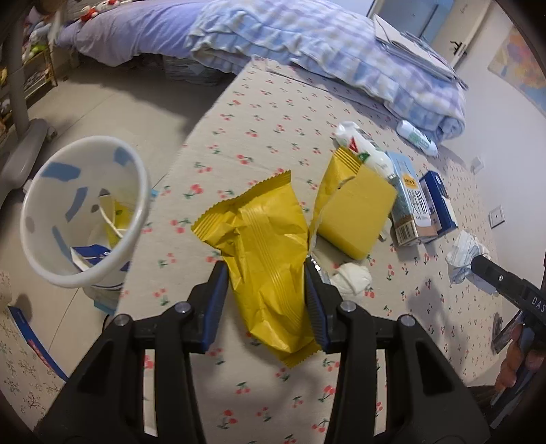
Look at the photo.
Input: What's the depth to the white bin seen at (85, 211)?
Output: It's roughly 10.4 in from the lens.
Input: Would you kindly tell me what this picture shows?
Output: It shows a gripper over a crumpled yellow wrapper on a floral-covered table, with other items nearby and a white bin on the floor to the left.
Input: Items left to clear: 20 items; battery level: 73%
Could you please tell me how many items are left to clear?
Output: 20 items
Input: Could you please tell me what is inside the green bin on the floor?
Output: The bin is white, not green, and it has some litter in it, including something yellow.
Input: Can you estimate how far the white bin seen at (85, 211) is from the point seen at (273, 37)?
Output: About 19.5 in apart.
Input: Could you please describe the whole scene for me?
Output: A table with a floral-patterned cover holds a crumpled yellow wrapper, a yellow object, some boxes and a few white crumpled items, with dark gripper fingers reaching in from the bottom edge. To the left, a round white bin with some litter inside stands on the tiled floor. Purple and blue checked fabrics lie in the background, and a hand holding a dark tool is visible at the right edge.
